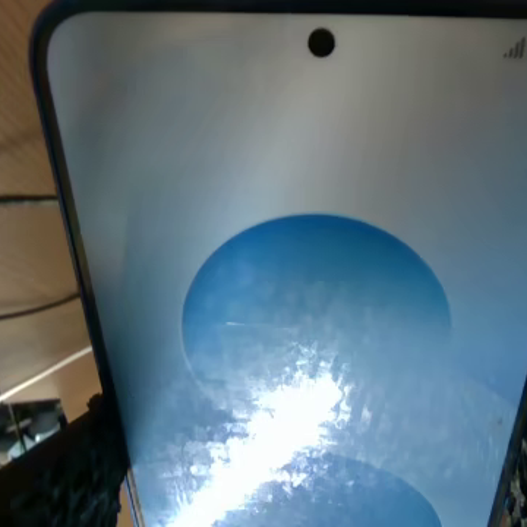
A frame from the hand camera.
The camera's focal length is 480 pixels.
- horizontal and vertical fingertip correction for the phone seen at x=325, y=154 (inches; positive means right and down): 0.1, -2.2
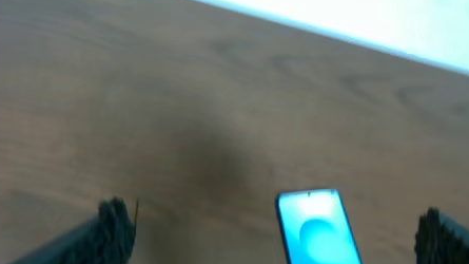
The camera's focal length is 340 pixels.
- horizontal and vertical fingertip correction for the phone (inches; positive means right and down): 1.8, 7.9
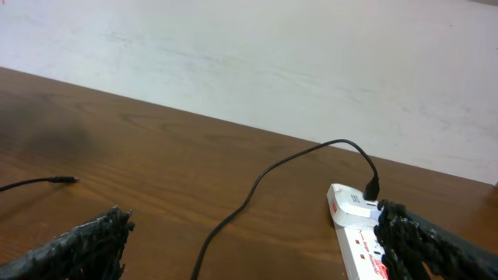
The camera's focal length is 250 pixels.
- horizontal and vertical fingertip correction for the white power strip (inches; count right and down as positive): 5.4, 7.0
